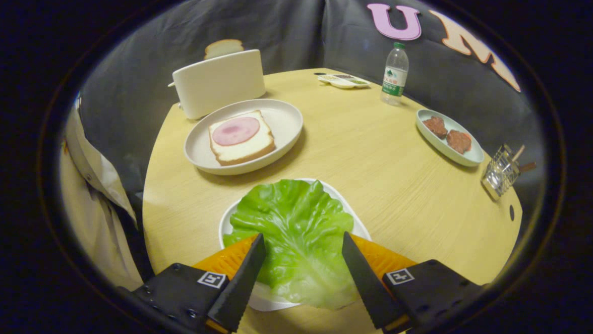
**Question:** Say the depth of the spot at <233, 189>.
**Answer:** That's 20.3 centimeters.

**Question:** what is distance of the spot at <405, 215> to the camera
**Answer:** Approximately 16.1 centimeters.

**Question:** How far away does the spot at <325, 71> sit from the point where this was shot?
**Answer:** Maybe 64.7 centimeters.

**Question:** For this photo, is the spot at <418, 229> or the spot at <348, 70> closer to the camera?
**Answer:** the spot at <418, 229>

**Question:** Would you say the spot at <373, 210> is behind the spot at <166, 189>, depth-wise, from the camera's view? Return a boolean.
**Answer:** false

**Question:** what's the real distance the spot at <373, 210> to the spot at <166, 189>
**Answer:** Roughly 30.8 centimeters in a straight line.

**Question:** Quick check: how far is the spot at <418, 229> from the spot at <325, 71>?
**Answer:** The distance is about 78.7 centimeters.

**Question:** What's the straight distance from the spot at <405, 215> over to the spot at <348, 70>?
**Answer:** Roughly 84.3 centimeters in a straight line.

